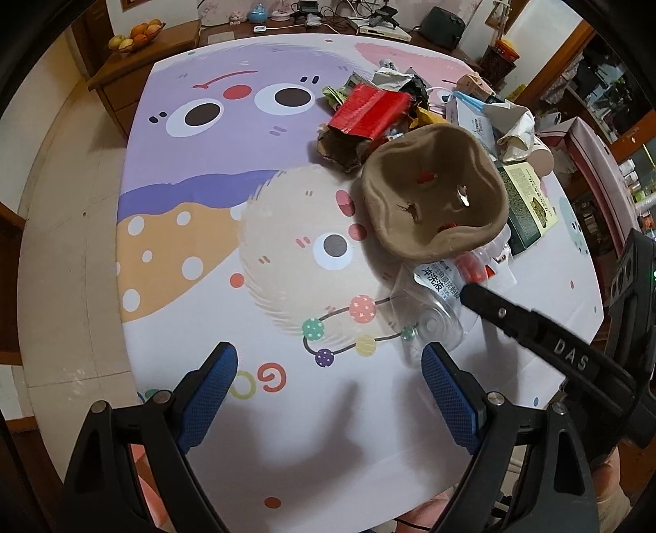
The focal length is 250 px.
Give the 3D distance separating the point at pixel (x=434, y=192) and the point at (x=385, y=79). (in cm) It comes to 14.4 centimetres.
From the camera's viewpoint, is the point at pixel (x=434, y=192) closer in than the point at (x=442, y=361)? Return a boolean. False
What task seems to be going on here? Probably sorting or clearing up packaging waste
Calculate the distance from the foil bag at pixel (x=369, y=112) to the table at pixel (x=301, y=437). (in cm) approx 25.4 centimetres
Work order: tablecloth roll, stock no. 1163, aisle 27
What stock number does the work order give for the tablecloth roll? 1163
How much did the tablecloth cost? The photo doesn't show its price.
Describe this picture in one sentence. A black two-jawed gripper with blue pads faces a table covered with a cartoon-patterned cloth, where a soft brown bin sits beside a pile of wrappers, boxes and clear plastic packaging.
